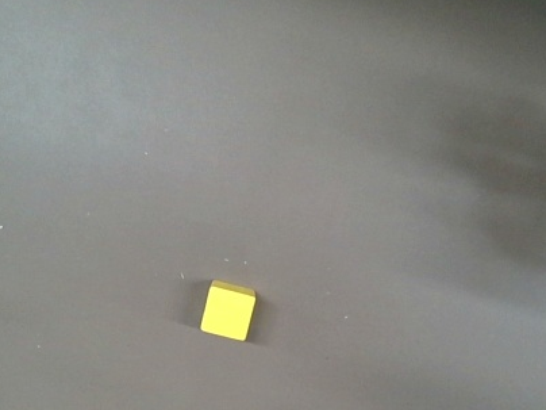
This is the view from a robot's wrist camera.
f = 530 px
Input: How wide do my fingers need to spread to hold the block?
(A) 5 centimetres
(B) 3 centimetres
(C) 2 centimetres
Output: (A) 5 centimetres
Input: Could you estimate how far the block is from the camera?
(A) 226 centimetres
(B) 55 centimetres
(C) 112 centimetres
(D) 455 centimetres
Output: (B) 55 centimetres
